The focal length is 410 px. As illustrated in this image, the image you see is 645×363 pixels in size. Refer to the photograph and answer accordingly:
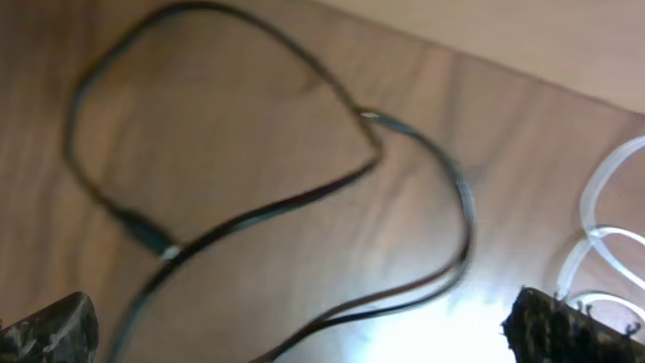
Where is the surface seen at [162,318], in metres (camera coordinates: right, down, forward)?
(-0.104, 0.089, 0.259)

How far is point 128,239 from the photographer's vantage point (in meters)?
0.255

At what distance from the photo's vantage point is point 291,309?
0.274 m

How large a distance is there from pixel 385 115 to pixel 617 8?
0.131 m

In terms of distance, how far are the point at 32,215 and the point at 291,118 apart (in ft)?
0.576

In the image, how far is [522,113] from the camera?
0.981ft

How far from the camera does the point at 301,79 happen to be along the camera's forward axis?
272 millimetres

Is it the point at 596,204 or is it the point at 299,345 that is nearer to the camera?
the point at 299,345

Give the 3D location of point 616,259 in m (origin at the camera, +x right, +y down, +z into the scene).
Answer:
(0.216, 0.058, 0.314)

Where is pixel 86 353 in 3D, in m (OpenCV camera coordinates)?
(-0.052, 0.038, 0.086)

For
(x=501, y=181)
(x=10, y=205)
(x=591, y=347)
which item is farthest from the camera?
(x=501, y=181)

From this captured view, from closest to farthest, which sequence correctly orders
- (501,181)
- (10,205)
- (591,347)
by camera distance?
(591,347) < (10,205) < (501,181)

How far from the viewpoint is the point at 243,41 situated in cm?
26.6

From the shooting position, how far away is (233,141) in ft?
0.871

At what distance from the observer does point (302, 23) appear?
272 mm

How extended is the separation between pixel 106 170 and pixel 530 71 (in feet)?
0.953

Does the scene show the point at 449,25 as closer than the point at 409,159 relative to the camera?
Yes

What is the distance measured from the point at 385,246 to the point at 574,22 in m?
0.166

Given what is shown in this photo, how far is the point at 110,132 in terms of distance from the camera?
0.252 metres

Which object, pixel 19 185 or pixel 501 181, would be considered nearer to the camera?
pixel 19 185

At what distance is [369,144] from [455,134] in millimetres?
62

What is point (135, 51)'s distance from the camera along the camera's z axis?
0.834ft

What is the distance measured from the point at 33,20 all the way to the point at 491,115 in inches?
12.08
